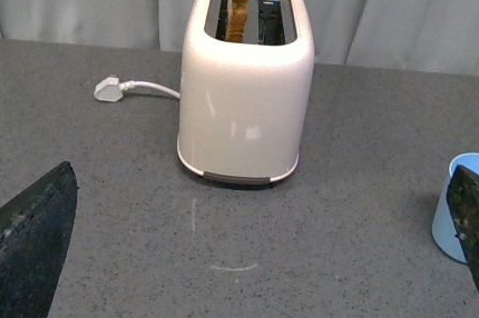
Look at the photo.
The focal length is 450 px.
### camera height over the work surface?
It's 348 millimetres up.

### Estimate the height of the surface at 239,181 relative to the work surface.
It's 17 millimetres up.

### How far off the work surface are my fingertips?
The drop is 277 millimetres.

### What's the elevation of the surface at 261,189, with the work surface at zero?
Its height is 0 millimetres.

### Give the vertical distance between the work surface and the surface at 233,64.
It's 154 millimetres up.

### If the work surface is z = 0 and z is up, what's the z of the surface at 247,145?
It's 67 millimetres up.

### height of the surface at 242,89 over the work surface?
It's 131 millimetres up.

